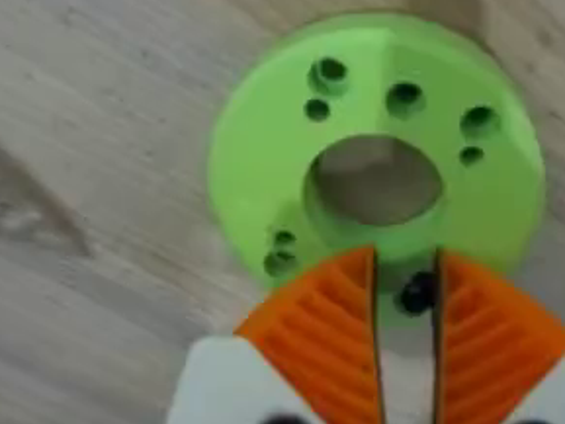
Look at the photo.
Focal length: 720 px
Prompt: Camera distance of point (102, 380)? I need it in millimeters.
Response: 267 millimeters

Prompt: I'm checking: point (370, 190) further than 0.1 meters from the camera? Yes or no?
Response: yes

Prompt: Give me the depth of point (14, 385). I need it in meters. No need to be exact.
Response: 0.28 meters

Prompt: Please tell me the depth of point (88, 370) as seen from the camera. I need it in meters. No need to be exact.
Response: 0.27 meters

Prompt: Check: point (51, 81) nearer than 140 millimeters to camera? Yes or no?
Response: no

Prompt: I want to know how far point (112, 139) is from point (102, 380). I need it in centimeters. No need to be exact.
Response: 10 centimeters

